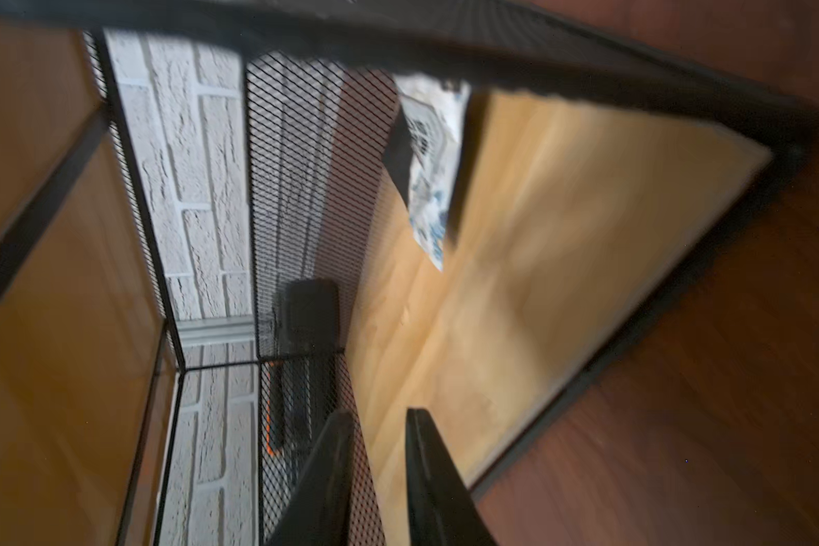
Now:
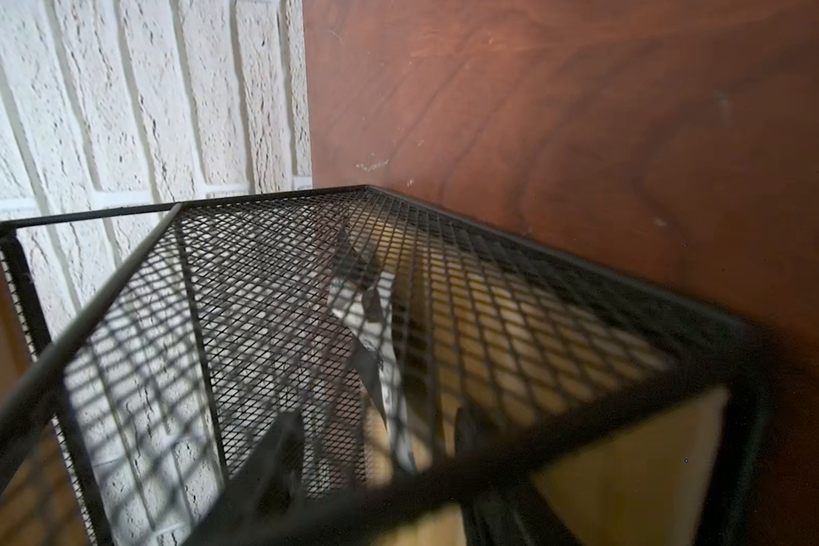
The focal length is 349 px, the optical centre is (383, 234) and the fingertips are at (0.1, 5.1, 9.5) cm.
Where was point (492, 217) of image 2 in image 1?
[591, 17]
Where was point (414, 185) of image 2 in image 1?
out of view
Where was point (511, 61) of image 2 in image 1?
out of view
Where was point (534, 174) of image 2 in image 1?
out of view
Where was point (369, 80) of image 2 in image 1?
out of view
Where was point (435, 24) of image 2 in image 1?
out of view
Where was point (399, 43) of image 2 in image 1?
out of view
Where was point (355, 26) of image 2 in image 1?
out of view
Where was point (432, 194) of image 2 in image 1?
out of view
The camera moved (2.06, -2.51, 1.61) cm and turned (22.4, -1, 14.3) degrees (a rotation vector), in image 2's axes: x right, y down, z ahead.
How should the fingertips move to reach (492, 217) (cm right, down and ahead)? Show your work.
In image 1: (591, 17)
Lens distortion: small, but non-square pixels can throw off triangulation
Estimated depth ≈ 10.4 cm
Right of the camera = (x - centre x) · depth / focal length = (492 - 383) · 10.4 / 349 = 3.2 cm
Down from the camera = (y - centre y) · depth / focal length = (217 - 234) · 10.4 / 349 = -0.5 cm
From the fingertips = (right, down, depth) - fingertips = (3.2, -0.5, 10.4) - (0.1, 5.1, 9.5) = (3.1, -5.6, 0.9) cm
Between the fingers? no
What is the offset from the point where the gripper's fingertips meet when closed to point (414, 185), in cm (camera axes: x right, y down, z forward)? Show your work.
In image 1: out of view, so can't triangulate
Estimated depth ≈ 14.9 cm
Right of the camera = (x - centre x) · depth / focal length = (414 - 383) · 14.9 / 349 = 1.3 cm
Down from the camera = (y - centre y) · depth / focal length = (185 - 234) · 14.9 / 349 = -2.1 cm
From the fingertips = (right, down, depth) - fingertips = (1.3, -2.1, 14.9) - (0.1, 5.1, 9.5) = (1.2, -7.2, 5.4) cm
Between the fingers? no
